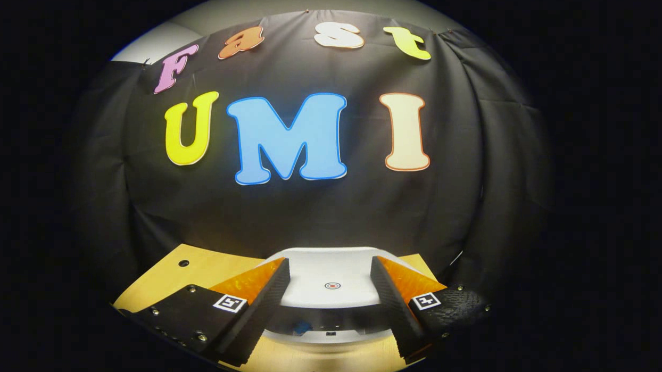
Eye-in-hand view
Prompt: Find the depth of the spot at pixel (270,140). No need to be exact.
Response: 46 centimetres

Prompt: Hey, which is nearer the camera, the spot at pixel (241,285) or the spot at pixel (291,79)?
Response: The spot at pixel (241,285)

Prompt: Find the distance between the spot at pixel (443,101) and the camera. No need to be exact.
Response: 44 centimetres

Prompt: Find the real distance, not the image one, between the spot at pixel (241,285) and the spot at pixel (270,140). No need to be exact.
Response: 45 centimetres

